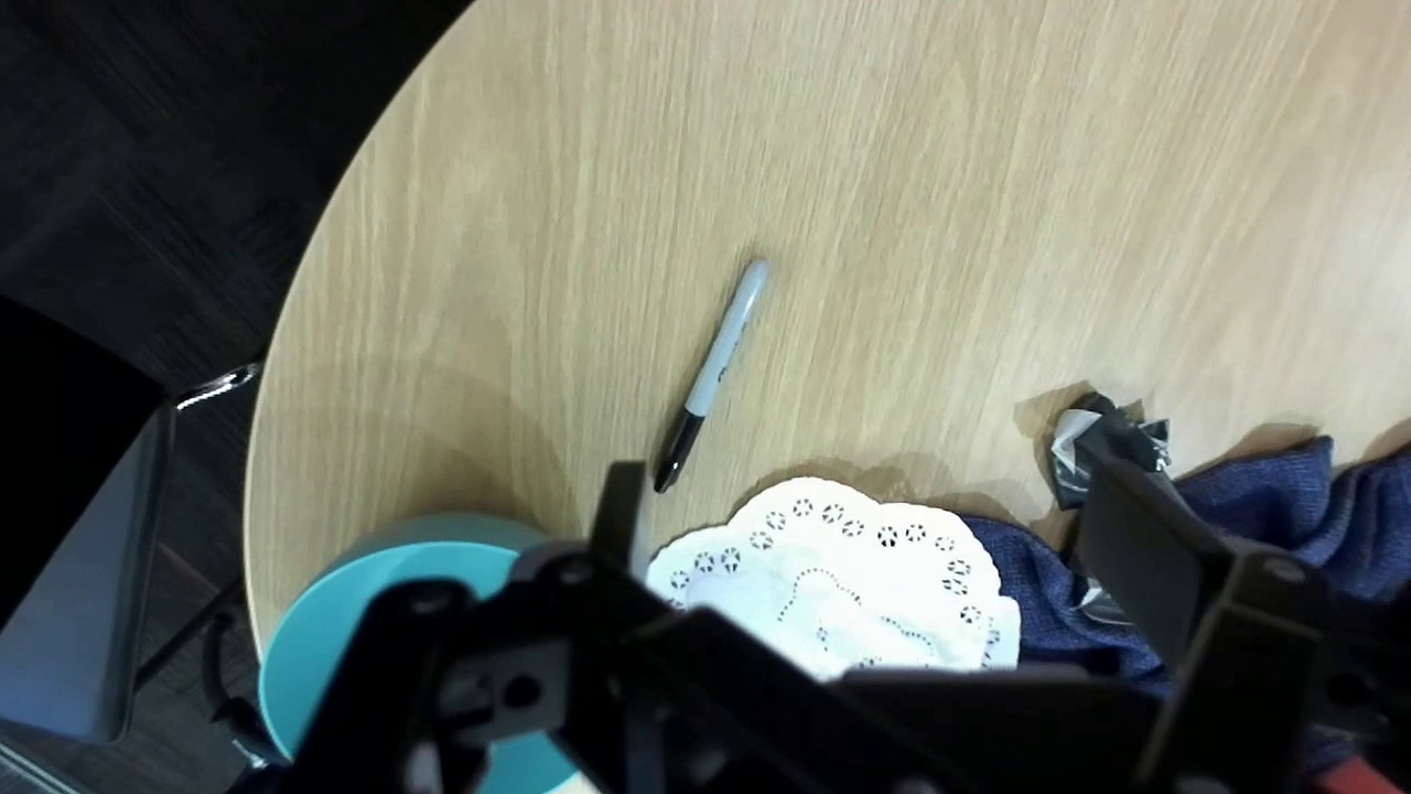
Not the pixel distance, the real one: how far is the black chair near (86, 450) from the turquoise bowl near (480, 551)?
31.3 cm
